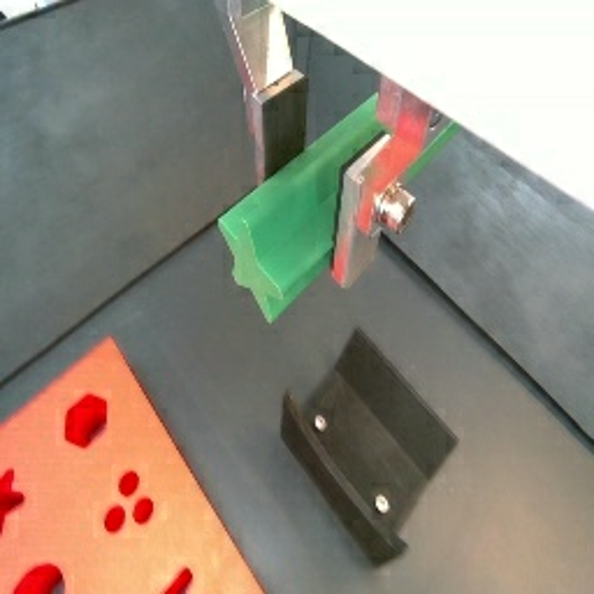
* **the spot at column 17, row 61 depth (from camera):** 33.6 centimetres
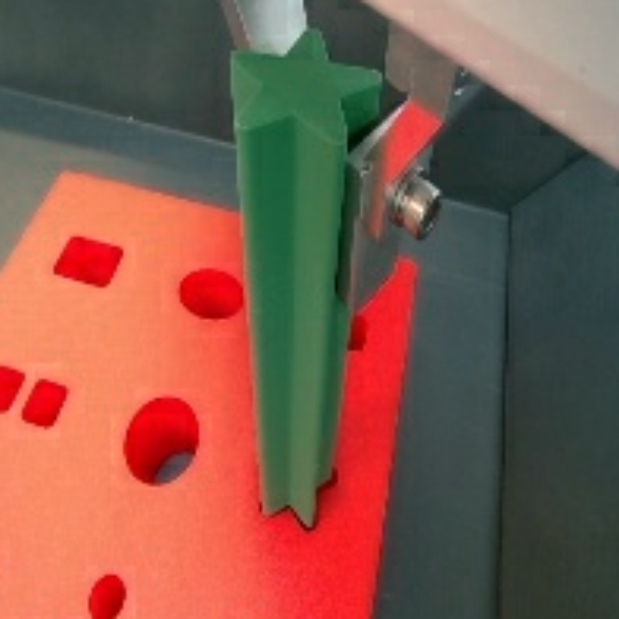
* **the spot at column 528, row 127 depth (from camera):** 34.4 centimetres
